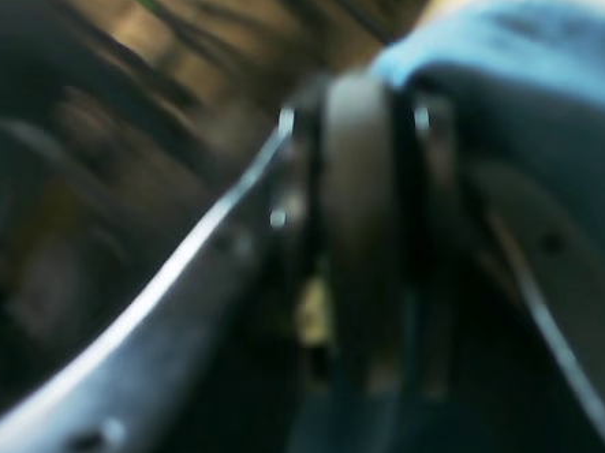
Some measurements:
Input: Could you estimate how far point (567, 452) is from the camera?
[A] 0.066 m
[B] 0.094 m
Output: [A]
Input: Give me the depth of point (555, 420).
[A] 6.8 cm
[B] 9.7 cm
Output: [A]
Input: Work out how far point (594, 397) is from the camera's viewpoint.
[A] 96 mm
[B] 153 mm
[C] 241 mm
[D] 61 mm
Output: [D]
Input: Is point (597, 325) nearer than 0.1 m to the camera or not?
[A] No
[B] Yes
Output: [B]
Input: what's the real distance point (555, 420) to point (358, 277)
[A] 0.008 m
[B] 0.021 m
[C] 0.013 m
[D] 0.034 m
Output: [D]
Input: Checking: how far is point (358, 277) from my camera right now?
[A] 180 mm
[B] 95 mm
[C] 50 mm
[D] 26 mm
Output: [B]
